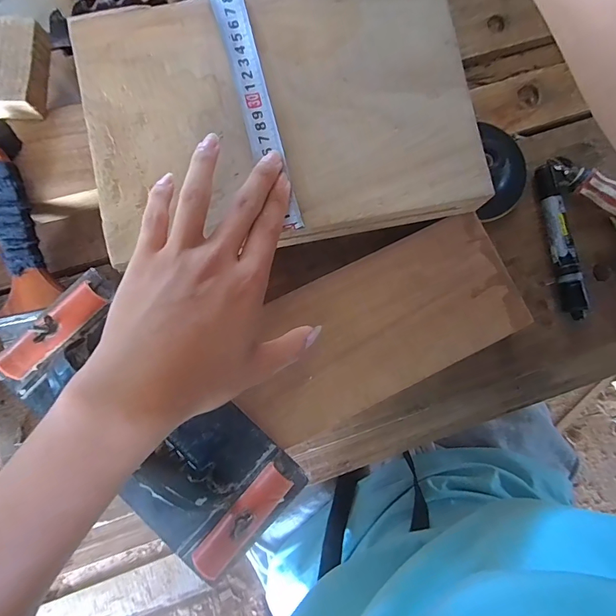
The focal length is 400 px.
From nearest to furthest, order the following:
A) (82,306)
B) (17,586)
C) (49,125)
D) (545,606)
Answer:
(17,586)
(545,606)
(82,306)
(49,125)

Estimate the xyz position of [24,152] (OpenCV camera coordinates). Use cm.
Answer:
(-22.1, -12.1, 31.8)

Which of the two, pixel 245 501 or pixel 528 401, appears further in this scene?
pixel 528 401

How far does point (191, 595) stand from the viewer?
113.3 cm

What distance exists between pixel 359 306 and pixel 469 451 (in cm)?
26.7

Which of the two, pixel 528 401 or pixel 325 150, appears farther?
pixel 528 401

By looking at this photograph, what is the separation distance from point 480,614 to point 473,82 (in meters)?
0.444

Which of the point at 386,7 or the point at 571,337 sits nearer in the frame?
the point at 386,7

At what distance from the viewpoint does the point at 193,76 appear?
293 millimetres

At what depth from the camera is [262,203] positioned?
10.23 inches

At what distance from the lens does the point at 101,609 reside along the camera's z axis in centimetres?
112.1

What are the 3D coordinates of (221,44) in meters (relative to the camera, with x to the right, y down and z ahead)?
(-0.063, -0.190, 0.295)

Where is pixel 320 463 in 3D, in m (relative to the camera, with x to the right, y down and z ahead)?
(0.011, 0.136, 0.346)

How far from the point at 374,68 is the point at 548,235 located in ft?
0.674

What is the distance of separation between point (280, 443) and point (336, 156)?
0.214m

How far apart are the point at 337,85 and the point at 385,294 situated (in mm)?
157

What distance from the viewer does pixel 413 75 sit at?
29.7 centimetres

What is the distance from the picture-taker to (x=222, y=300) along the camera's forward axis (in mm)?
225

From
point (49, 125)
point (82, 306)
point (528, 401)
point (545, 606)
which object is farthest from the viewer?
point (528, 401)

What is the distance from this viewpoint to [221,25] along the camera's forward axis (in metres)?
0.298

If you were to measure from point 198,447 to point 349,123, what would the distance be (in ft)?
0.844

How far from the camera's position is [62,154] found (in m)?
0.321

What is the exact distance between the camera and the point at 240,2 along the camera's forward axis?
0.979 ft
